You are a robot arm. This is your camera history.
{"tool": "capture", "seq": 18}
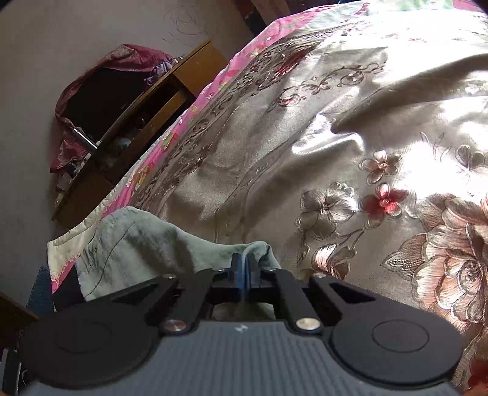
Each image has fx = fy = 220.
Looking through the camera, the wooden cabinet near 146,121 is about 1132 millimetres away.
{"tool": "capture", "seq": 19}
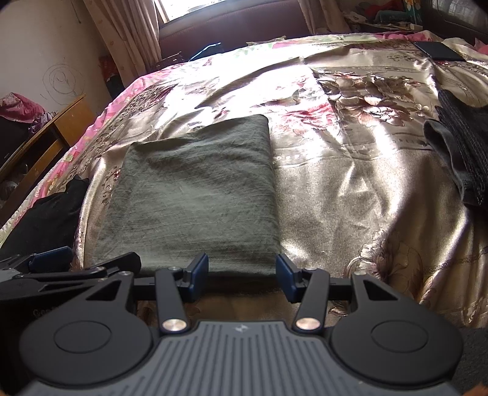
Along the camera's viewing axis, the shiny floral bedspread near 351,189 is 199 millimetres out.
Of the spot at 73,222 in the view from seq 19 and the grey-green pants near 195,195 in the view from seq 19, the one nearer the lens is the grey-green pants near 195,195 in the view from seq 19.
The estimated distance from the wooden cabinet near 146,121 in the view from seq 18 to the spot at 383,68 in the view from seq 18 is 1190 millimetres.
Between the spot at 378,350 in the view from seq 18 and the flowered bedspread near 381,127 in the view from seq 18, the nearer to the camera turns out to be the spot at 378,350 in the view from seq 18.
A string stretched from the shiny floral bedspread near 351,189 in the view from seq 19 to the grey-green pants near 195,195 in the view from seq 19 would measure 160 millimetres.
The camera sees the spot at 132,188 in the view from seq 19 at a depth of 271 millimetres.
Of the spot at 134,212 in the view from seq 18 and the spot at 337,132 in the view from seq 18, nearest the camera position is the spot at 337,132 in the view from seq 18.
